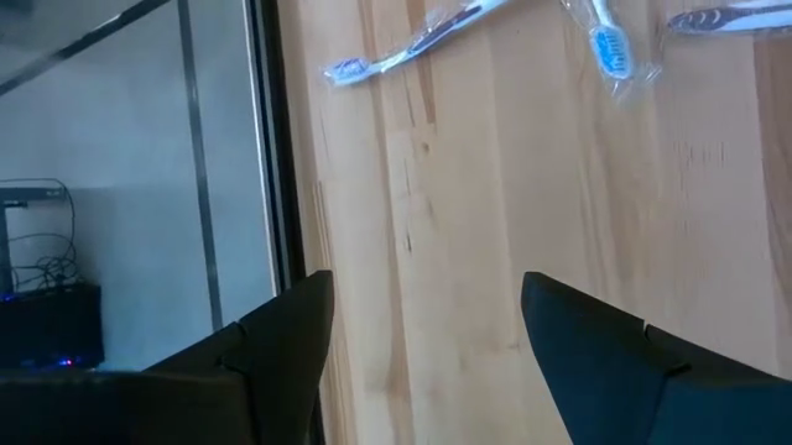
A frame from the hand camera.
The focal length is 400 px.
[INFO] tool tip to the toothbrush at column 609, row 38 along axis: 15 cm
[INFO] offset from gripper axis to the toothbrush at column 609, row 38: 11 cm to the right, 8 cm up
